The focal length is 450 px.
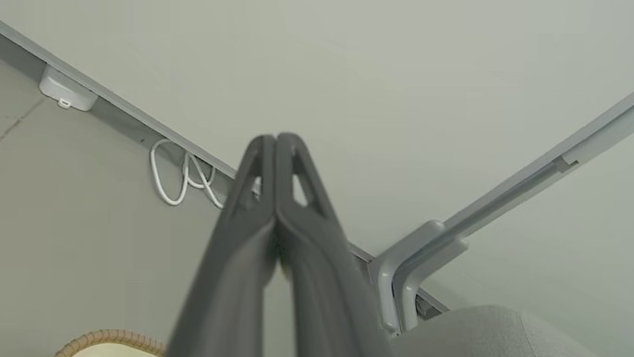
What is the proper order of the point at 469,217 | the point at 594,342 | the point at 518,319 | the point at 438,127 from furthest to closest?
the point at 594,342, the point at 469,217, the point at 438,127, the point at 518,319

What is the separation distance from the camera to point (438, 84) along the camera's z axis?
735 mm

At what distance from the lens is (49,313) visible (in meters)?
0.544

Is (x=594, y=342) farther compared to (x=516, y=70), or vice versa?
(x=594, y=342)

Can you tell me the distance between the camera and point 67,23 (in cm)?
64.4

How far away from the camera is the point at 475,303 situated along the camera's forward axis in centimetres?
111.1

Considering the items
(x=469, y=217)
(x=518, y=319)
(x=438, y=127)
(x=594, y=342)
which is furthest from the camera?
(x=594, y=342)

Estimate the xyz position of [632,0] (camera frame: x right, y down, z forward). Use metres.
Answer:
(0.471, -0.264, 0.653)

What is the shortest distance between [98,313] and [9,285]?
0.113m

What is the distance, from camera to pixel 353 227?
37.18 inches

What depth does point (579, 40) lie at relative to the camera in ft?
2.276

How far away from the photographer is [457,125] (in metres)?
0.790

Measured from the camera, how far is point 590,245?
98.4 cm

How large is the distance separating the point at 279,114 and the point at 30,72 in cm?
43.9

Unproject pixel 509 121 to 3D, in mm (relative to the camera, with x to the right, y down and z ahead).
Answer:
(333, -99, 788)

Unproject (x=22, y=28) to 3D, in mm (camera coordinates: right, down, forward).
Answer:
(-462, -233, 645)

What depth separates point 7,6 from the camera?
0.623 meters

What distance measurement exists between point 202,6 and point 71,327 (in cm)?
46.6

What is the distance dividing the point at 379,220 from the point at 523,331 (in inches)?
13.49

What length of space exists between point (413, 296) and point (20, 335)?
755 mm

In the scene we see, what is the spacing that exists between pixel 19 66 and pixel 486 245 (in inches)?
37.93

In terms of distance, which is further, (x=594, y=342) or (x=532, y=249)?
(x=594, y=342)

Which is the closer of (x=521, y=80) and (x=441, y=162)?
(x=521, y=80)
